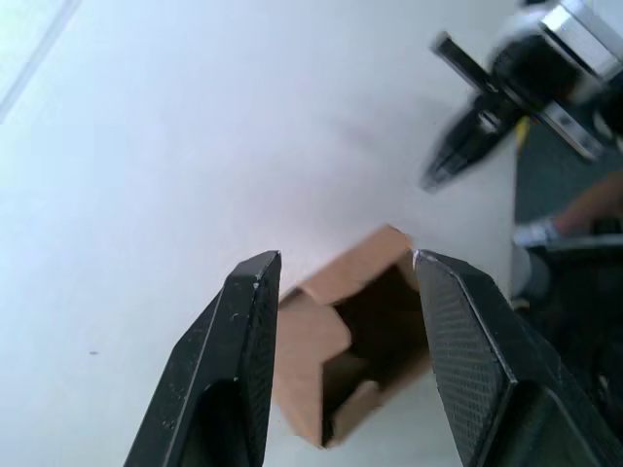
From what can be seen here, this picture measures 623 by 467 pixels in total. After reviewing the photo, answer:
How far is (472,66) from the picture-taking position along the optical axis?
231mm

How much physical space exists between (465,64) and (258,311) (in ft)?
0.73

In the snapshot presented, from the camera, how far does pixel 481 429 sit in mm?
63

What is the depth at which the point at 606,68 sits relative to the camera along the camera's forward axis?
198 mm

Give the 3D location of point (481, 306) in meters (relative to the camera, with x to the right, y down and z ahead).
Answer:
(0.030, 0.013, 0.068)

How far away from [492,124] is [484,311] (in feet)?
0.68

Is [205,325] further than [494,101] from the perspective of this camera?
No

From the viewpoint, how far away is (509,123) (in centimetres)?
23.6

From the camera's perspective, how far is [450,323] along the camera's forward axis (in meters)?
0.08

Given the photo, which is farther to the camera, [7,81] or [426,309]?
[7,81]

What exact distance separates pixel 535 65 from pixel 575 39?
0.02m

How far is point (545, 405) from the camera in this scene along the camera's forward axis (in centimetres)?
5.5

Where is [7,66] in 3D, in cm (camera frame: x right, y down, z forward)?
(-19.5, -10.6, 24.1)

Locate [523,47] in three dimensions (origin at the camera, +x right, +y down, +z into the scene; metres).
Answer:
(0.117, -0.102, 0.209)

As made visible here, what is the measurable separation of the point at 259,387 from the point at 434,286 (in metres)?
0.04

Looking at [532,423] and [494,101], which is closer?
[532,423]

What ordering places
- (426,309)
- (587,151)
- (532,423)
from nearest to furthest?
(532,423) → (426,309) → (587,151)

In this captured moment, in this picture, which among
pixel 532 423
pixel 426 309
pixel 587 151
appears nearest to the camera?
pixel 532 423

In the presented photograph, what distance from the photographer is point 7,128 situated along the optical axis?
0.757 feet

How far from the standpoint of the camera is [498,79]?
0.726ft

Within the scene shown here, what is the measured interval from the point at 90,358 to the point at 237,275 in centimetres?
17.6

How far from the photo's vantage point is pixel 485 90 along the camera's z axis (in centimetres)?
23.3

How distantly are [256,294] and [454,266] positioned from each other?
4.2 cm
